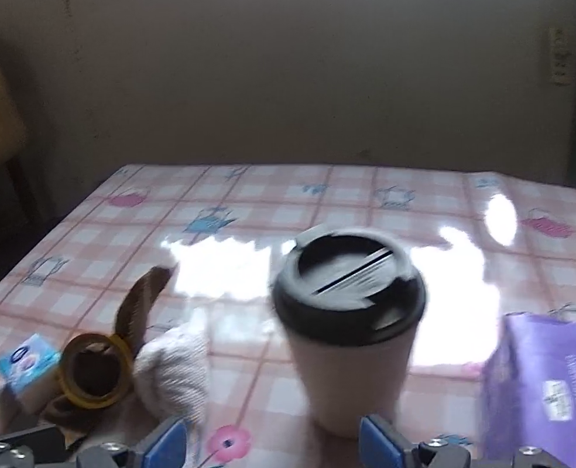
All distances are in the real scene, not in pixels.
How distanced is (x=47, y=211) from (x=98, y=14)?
2.319 feet

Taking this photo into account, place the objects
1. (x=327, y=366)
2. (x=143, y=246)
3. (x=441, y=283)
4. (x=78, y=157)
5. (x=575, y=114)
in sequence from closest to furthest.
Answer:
(x=327, y=366), (x=441, y=283), (x=143, y=246), (x=575, y=114), (x=78, y=157)

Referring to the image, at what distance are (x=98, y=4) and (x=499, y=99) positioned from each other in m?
1.10

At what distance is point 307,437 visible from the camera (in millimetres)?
264

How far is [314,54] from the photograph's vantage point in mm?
1053

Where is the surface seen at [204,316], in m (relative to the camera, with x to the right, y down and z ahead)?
(-0.074, 0.071, 0.371)

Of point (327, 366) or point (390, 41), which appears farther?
point (390, 41)

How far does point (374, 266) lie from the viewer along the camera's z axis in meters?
0.22

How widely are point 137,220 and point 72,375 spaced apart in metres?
0.29

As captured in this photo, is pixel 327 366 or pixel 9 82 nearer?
pixel 327 366

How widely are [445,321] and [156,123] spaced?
1050 mm

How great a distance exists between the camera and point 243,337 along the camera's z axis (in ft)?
1.16

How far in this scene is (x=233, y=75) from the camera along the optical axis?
110.0 centimetres

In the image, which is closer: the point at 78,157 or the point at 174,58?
the point at 174,58

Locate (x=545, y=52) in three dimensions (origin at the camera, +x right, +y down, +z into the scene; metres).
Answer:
(0.669, -0.516, 0.938)

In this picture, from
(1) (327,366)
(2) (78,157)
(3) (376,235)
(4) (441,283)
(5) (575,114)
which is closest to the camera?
(1) (327,366)

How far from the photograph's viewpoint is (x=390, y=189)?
561 mm

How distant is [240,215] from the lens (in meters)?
0.53

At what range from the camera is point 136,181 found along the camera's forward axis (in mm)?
664

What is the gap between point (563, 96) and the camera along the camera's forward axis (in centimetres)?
98.5

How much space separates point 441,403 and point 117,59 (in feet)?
3.85

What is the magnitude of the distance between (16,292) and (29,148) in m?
1.03

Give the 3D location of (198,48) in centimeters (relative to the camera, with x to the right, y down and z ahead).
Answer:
(-22.7, -50.0, 106.8)
